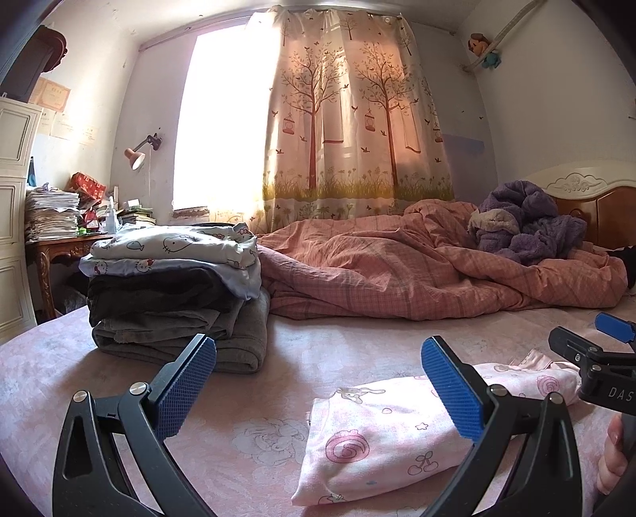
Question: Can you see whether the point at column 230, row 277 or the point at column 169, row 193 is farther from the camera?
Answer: point at column 169, row 193

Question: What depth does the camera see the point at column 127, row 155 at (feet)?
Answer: 3.5

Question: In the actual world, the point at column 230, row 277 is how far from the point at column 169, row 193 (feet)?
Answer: 4.7

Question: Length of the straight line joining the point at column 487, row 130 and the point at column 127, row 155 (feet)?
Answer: 8.3

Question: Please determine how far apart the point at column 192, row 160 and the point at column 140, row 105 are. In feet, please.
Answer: 2.8

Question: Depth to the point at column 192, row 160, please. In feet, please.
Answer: 4.3

